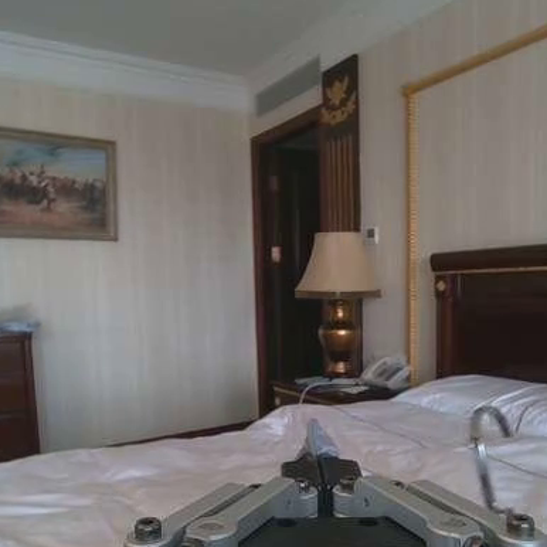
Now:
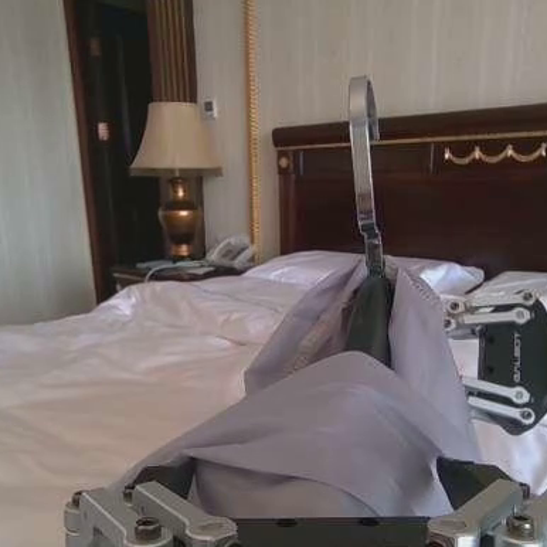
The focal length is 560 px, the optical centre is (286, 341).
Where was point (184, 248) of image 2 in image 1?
[342, 365]
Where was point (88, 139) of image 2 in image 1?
[262, 263]
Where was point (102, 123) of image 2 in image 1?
[276, 247]
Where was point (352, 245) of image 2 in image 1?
[514, 369]
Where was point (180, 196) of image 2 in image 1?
[340, 316]
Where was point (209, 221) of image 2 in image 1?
[367, 340]
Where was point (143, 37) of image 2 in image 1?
[316, 173]
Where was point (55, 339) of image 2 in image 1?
[210, 457]
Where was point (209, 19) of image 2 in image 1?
[374, 157]
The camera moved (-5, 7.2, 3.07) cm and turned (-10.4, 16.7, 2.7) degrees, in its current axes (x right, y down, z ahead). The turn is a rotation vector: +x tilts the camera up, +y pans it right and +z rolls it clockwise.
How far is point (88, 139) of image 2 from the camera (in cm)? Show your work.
In image 1: (262, 263)
Lens distortion: small
Corrected for the turn = (262, 263) rotated by (10.4, -16.7, -2.7) degrees = (79, 152)
Parallax in y = 152 - 139 = 13 px
Pixels from centre = 152 - 341 = -189 px
Depth = (focal length × move down - pixels from centre × move ahead) / parallax = (560 × 7.2 - (-189) × 3.07) / 13 = (4032 - (-580.23)) / 13 = 4612.23 / 13 = 354.8 cm
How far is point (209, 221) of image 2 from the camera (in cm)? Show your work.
In image 1: (367, 340)
Lens distortion: small
Corrected for the turn = (367, 340) rotated by (10.4, -16.7, -2.7) degrees = (200, 236)
Parallax in y = 236 - 221 = 15 px
Pixels from centre = 236 - 341 = -105 px
Depth = (focal length × move down - pixels from centre × move ahead) / parallax = (560 × 7.2 - (-105) × 3.07) / 15 = (4032 - (-322.35)) / 15 = 4354.35 / 15 = 290.3 cm
